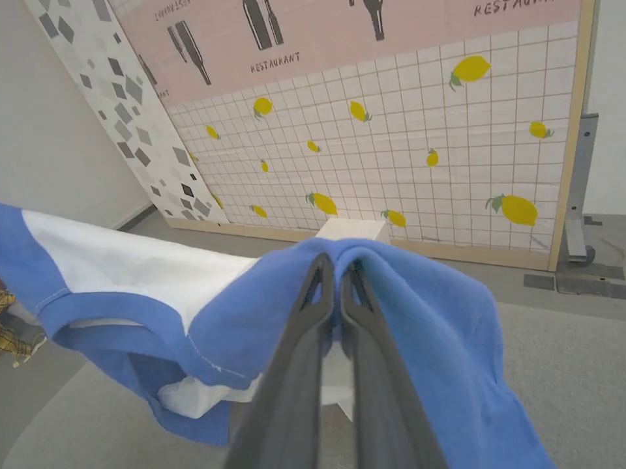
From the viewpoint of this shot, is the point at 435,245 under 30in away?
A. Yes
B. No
B
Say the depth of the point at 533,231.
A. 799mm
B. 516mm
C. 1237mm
A
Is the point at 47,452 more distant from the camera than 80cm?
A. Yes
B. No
B
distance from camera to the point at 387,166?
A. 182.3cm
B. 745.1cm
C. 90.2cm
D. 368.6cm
C
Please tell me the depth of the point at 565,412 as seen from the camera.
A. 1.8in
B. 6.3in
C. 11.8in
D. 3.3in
C
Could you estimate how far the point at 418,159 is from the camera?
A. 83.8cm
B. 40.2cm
A
